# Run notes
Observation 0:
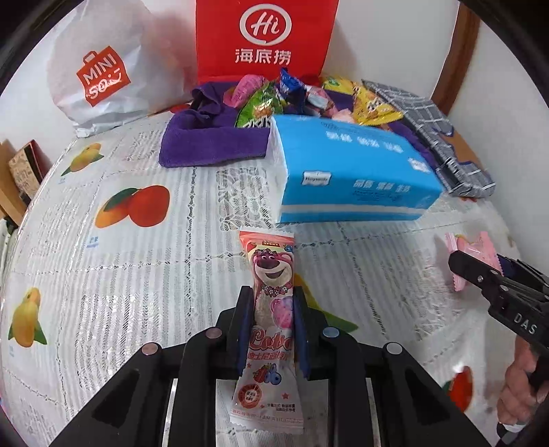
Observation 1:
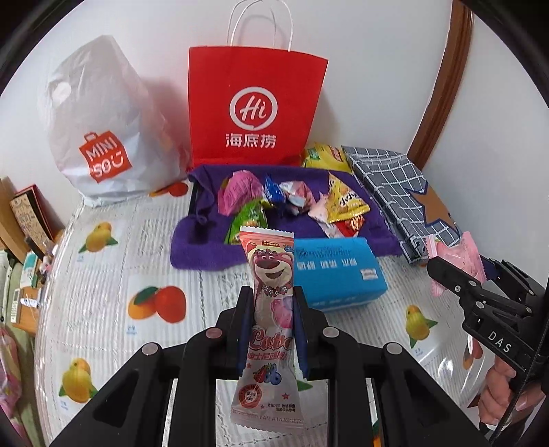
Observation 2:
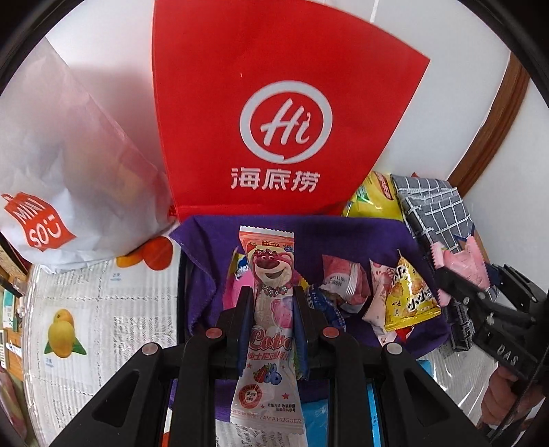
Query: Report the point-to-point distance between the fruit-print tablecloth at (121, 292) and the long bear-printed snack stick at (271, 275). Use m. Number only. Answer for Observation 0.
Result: 0.11
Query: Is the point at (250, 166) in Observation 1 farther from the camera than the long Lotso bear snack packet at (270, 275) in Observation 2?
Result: Yep
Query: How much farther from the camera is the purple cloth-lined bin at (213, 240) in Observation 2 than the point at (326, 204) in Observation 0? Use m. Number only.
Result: 0.10
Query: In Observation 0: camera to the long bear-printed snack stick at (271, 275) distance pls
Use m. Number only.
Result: 0.11
